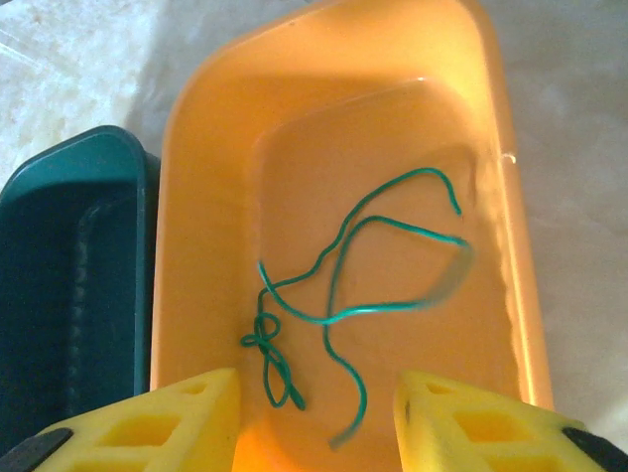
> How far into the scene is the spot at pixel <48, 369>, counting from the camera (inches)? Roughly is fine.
The camera is 11in from the spot at pixel <48, 369>.
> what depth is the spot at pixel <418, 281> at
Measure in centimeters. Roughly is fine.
It's roughly 19cm from the lens.
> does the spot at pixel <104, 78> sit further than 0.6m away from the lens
nope
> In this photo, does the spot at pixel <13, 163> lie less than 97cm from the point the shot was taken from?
yep
